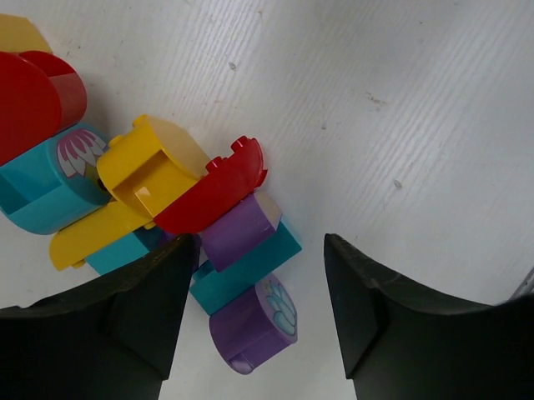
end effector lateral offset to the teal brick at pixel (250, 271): left by 0.4 cm
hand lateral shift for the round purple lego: left by 0.1 cm
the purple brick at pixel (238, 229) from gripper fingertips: 1.1 cm
